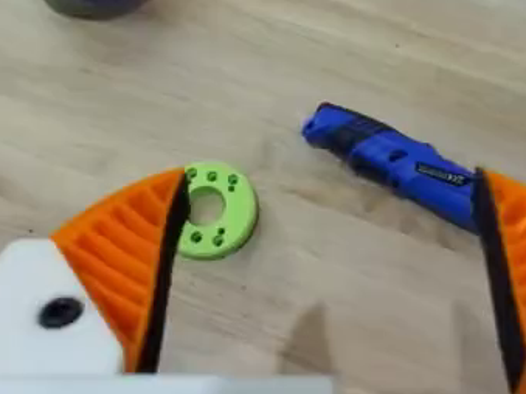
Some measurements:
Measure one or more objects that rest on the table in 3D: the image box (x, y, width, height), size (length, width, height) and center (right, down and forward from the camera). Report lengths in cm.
green ring: [178, 161, 80, 100], [8.8, 6.6, 2.2], [-3.7, 1.3, 52.1] cm

